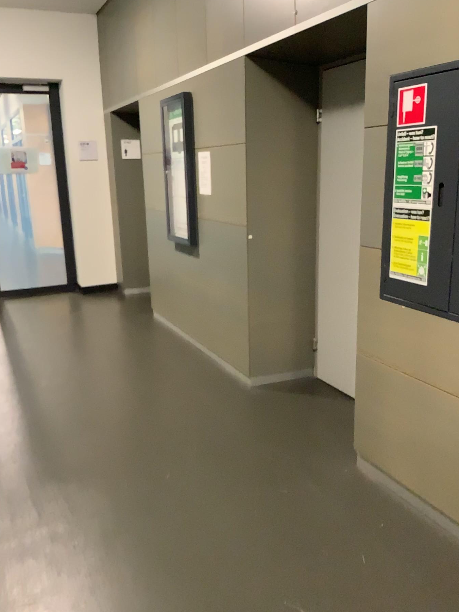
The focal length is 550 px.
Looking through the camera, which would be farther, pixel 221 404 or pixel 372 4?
pixel 221 404

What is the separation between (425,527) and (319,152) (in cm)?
224

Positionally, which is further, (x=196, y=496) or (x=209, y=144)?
(x=209, y=144)

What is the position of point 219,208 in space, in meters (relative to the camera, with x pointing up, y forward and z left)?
(0.67, 3.72, 0.07)

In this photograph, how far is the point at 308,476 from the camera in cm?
263

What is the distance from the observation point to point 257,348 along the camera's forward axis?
11.8ft

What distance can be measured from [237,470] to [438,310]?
1.25 m

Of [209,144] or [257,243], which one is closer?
[257,243]

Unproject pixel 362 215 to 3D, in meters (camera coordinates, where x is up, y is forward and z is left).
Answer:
(0.40, 2.44, -0.59)

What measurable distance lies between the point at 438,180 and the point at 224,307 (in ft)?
6.87

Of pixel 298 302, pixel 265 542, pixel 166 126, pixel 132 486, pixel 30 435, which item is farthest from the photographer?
pixel 166 126

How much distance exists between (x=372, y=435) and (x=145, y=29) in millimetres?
3971

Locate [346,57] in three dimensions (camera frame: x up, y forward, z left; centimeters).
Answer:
(139, 303, -66)

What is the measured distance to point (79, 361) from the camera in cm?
428

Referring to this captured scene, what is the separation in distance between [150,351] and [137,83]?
243 centimetres

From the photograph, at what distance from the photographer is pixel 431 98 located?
197 centimetres

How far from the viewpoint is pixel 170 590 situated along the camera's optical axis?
6.37ft

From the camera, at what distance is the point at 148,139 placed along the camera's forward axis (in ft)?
15.8

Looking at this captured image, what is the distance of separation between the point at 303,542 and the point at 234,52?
2632mm

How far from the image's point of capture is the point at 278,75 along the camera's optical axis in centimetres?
326

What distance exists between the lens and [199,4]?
12.1 ft

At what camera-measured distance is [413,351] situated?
7.33ft

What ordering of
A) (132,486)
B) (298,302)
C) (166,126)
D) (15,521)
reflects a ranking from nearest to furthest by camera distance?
(15,521), (132,486), (298,302), (166,126)
